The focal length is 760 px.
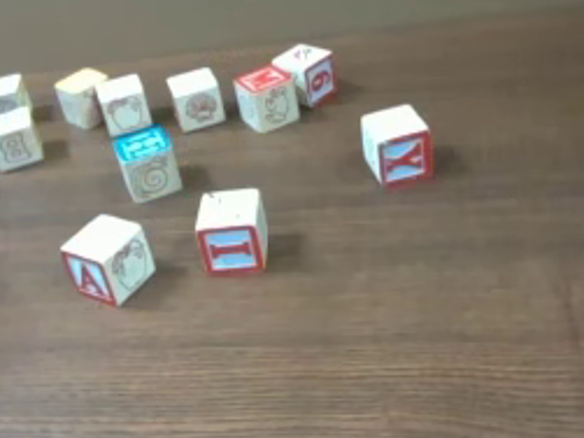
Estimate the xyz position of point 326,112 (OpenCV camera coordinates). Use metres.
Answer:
(0.023, -0.069, 0.491)

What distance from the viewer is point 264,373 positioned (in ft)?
1.05

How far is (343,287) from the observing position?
1.166 ft

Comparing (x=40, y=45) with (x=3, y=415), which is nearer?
(x=3, y=415)

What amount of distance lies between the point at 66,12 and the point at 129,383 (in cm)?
37.5

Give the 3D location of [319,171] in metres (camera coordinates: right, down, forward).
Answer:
(0.016, -0.028, 0.437)

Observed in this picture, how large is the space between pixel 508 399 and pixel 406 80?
0.27 meters

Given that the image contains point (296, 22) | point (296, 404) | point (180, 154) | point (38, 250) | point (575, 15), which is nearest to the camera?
point (296, 404)

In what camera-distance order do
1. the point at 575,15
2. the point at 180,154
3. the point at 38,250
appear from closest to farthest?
the point at 38,250 < the point at 180,154 < the point at 575,15

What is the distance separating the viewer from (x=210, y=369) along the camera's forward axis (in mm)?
327

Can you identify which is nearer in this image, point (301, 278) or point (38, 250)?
point (301, 278)

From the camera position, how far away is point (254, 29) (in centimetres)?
59.4

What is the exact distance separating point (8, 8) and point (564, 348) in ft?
1.63

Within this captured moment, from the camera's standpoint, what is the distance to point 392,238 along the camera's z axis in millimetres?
378

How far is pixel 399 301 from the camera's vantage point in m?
0.34

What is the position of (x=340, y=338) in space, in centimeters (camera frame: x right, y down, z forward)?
(2.1, 5.1, 33.0)

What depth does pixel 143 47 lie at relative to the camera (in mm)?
610

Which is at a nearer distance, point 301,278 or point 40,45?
point 301,278

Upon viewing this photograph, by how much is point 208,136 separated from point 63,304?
161mm

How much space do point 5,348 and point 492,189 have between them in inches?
10.04

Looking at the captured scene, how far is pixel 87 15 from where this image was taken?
1.954ft

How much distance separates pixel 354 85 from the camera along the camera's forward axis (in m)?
0.52
